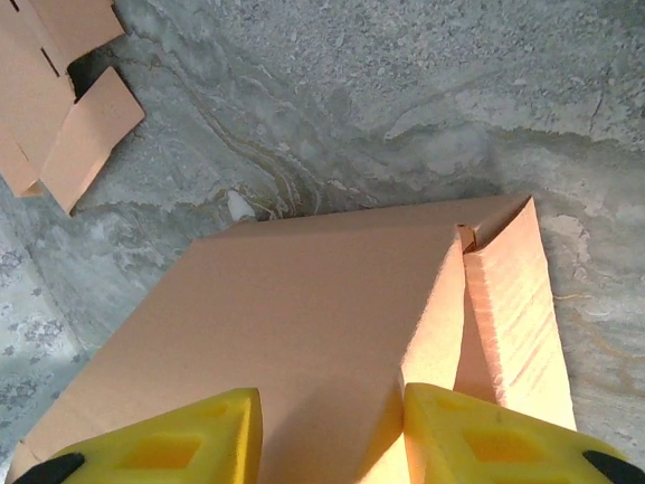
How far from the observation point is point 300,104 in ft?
0.612

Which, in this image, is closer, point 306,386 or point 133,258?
point 306,386

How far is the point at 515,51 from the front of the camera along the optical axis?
126 mm

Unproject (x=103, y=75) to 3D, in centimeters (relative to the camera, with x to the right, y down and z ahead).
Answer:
(-13.4, -10.2, 26.6)

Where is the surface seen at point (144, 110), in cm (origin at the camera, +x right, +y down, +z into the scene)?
(-10.9, -8.1, 26.7)

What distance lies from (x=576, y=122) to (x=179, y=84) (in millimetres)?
193

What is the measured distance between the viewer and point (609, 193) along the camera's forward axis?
0.126m

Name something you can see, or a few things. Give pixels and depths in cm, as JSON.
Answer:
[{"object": "blank", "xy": [47, 106], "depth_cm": 31.4}]

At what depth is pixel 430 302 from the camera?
0.108 metres

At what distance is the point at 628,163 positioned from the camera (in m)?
0.119

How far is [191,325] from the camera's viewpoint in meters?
0.153

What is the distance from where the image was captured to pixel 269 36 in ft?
0.595

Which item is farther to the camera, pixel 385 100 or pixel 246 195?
pixel 246 195

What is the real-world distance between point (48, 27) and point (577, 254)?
282 mm

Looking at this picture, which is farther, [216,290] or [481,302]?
[216,290]

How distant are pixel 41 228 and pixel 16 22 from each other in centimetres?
30.1

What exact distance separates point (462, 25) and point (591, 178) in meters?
0.060

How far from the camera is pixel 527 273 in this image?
13.6 centimetres
